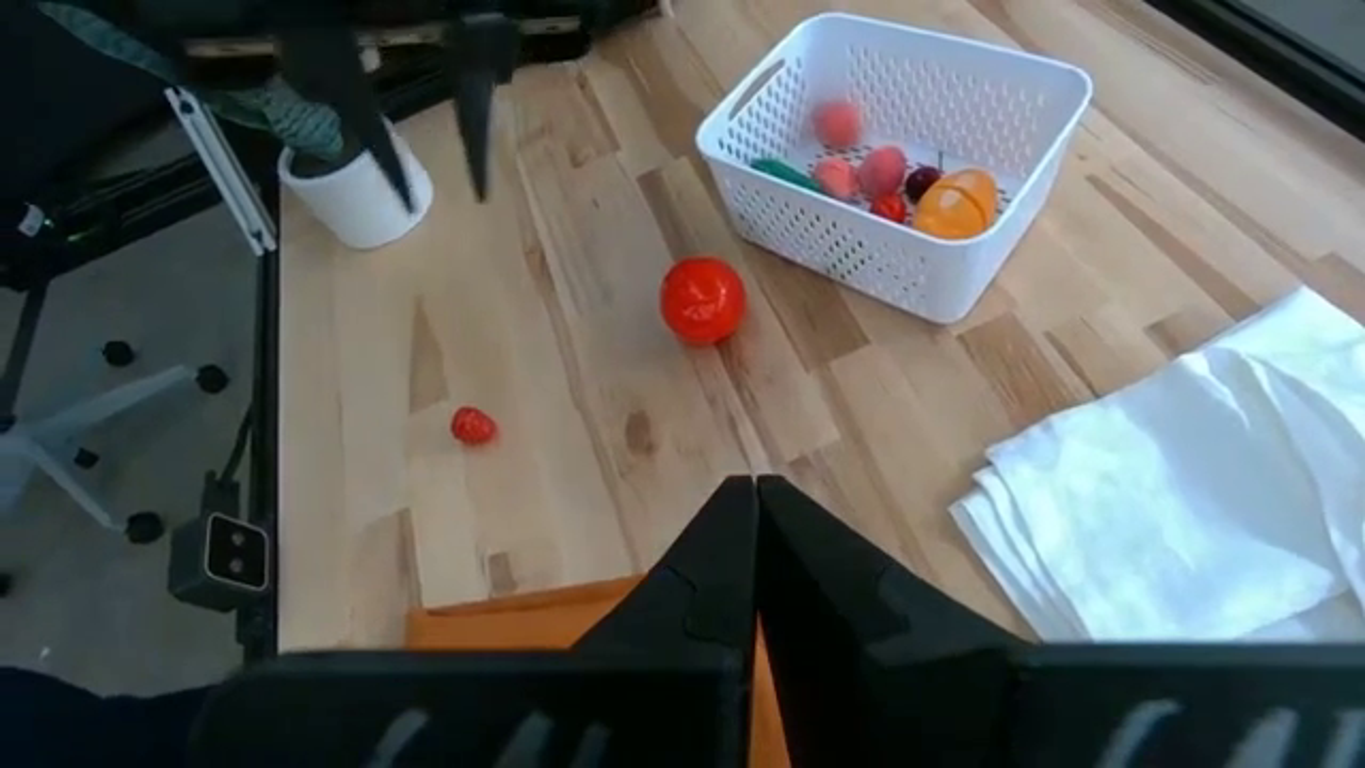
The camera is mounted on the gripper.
(1) How far should the jaws open to grab the red ball? A rough figure will do.
Solution: Approximately 5 cm.
(2) Let me know the depth of the red ball. A rough figure will do.
Solution: Approximately 43 cm.
(3) Roughly how far is the folded white cloth at (x=1174, y=491) from the red ball at (x=702, y=299) in the actual scene? A rough figure will do.
Solution: Approximately 27 cm.
